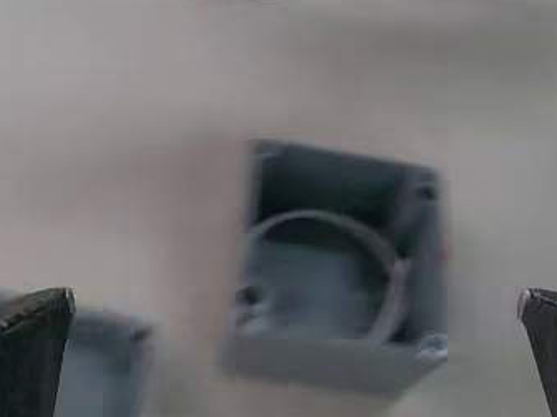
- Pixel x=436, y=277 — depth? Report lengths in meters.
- 0.22 meters
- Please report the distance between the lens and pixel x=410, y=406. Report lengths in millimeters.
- 231 millimeters
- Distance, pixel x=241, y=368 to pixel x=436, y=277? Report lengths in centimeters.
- 7 centimeters
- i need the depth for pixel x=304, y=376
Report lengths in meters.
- 0.23 meters
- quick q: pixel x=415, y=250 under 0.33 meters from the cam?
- yes
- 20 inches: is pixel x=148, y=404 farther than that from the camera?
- no
